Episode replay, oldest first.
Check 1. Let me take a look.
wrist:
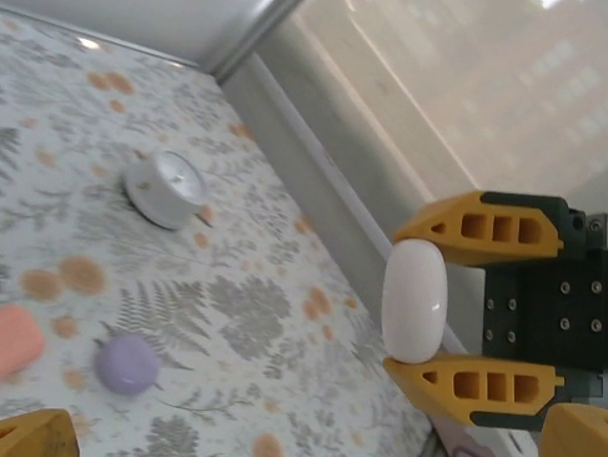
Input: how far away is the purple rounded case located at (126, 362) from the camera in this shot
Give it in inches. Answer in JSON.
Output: {"answer_in": 14.9}
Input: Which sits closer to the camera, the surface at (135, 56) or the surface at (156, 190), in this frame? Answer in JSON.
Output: {"answer": "surface at (156, 190)"}
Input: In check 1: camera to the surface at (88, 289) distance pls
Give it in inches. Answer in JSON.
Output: {"answer_in": 16.4}
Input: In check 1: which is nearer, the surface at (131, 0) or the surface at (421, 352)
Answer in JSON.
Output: {"answer": "surface at (421, 352)"}
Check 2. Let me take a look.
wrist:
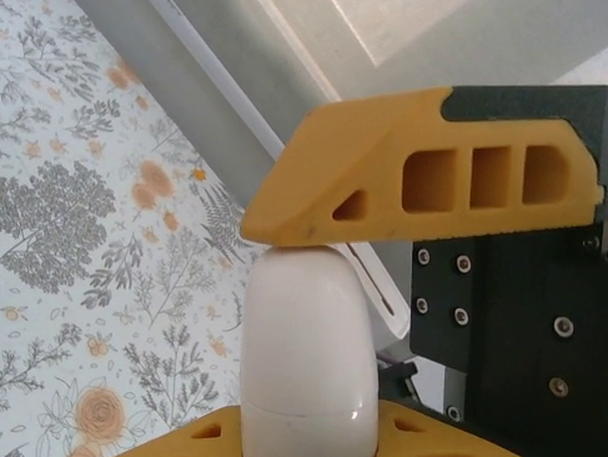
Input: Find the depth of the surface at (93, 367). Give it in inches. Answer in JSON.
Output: {"answer_in": 14.2}
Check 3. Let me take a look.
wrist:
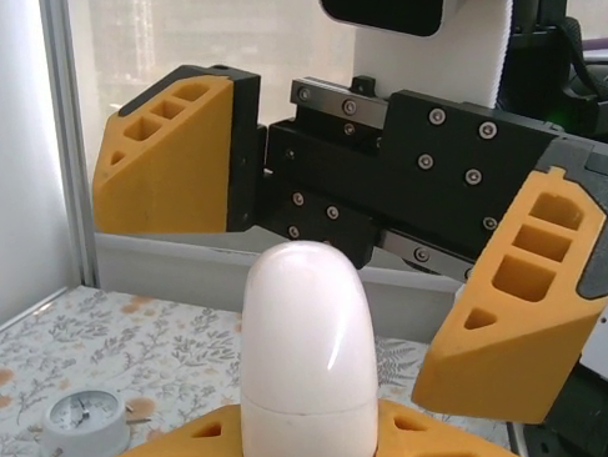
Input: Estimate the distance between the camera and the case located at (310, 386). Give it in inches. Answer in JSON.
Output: {"answer_in": 2.5}
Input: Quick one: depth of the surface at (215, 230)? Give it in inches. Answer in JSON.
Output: {"answer_in": 7.3}
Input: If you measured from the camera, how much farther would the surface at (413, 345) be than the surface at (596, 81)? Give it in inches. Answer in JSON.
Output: {"answer_in": 19.7}
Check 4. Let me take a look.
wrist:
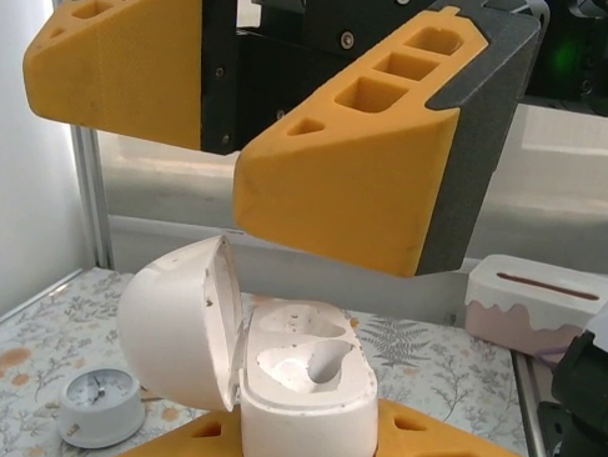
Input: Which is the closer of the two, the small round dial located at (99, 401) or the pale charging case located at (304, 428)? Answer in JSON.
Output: {"answer": "pale charging case"}
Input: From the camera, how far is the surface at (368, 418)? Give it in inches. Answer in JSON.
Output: {"answer_in": 2.6}
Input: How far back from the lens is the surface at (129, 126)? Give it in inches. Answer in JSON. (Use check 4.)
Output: {"answer_in": 5.9}
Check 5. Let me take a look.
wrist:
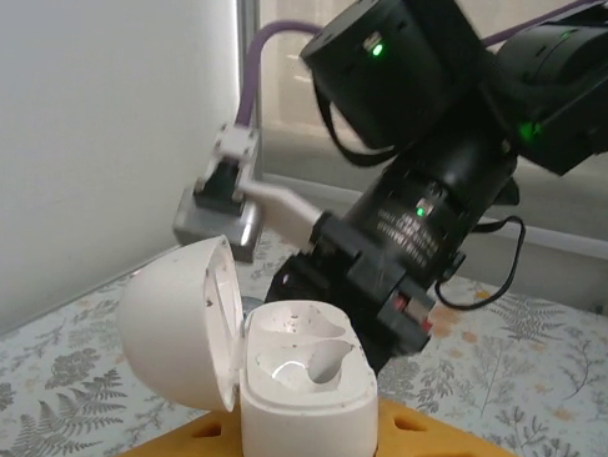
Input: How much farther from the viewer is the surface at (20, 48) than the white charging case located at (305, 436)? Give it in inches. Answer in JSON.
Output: {"answer_in": 22.1}
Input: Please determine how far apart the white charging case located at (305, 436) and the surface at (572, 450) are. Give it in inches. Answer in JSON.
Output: {"answer_in": 20.1}
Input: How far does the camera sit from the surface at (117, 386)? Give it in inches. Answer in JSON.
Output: {"answer_in": 21.0}
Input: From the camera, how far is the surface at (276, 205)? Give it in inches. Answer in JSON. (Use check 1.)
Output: {"answer_in": 31.1}
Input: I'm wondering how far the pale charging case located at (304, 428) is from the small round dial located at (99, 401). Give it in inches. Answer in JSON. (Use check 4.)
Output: {"answer_in": 20.1}
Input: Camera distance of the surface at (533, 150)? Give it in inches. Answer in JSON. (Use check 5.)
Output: {"answer_in": 9.2}
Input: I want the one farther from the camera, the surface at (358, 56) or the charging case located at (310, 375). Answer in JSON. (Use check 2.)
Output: {"answer": "surface at (358, 56)"}
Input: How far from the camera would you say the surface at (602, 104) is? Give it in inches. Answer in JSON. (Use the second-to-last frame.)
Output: {"answer_in": 9.0}
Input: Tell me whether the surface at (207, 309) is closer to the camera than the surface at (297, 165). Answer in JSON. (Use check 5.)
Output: {"answer": true}
